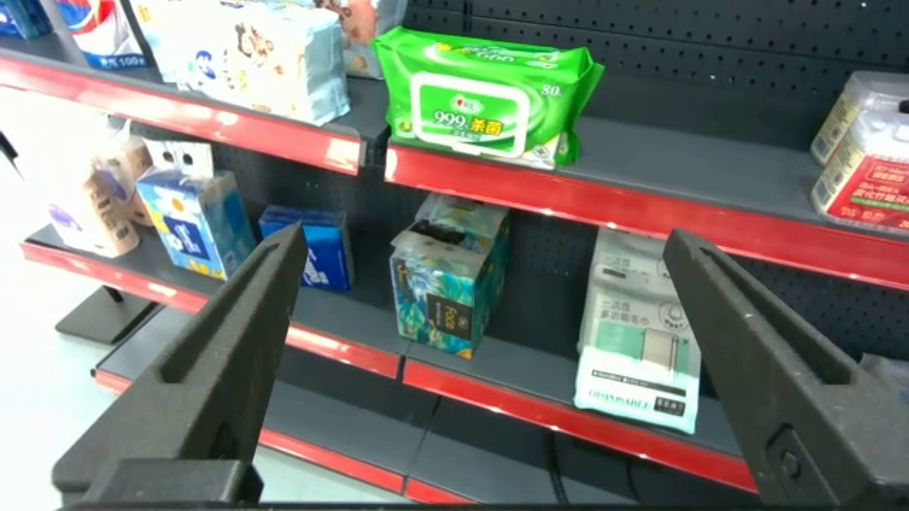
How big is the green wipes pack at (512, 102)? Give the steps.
Real span ≈ 18.7 cm
Edge pixels: (386, 90), (583, 110)
Span in the image = sqrt((583 - 386)^2 + (110 - 90)^2) = 198 px
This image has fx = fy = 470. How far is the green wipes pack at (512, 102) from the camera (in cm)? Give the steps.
Distance from the camera = focal length * real span / span in the image = 470 * 18.7 / 198 = 44.4 cm
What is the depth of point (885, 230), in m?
0.407
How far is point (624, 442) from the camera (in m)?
0.692
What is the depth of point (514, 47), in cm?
44.2
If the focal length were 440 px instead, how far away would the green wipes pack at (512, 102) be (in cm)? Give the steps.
Distance from the camera = focal length * real span / span in the image = 440 * 18.7 / 198 = 41.6 cm
